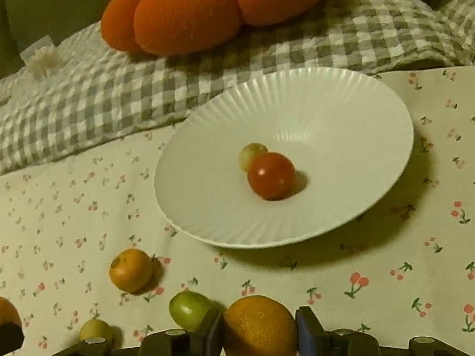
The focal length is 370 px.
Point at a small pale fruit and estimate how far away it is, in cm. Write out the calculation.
Position in the image: (253, 155)
Edges: (239, 165), (261, 144)
Apparent size = √((261 - 239)² + (165 - 144)²) = 30 px
Physical size ≈ 2.6 cm
Depth = focal length · physical size / apparent size = 370 · 2.6 / 30 = 32.1 cm
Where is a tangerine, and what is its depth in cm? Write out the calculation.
Position in the image: (130, 271)
Edges: (116, 256), (147, 285)
Apparent size = √((147 - 116)² + (285 - 256)²) = 42 px
Physical size ≈ 3.3 cm
Depth = focal length · physical size / apparent size = 370 · 3.3 / 42 = 29.1 cm
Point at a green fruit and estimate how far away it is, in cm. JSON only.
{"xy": [189, 309], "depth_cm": 23.4}
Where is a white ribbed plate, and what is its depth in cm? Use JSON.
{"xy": [358, 95], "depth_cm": 30.1}
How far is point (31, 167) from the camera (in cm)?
48.2
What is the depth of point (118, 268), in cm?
27.2
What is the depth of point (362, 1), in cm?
39.6
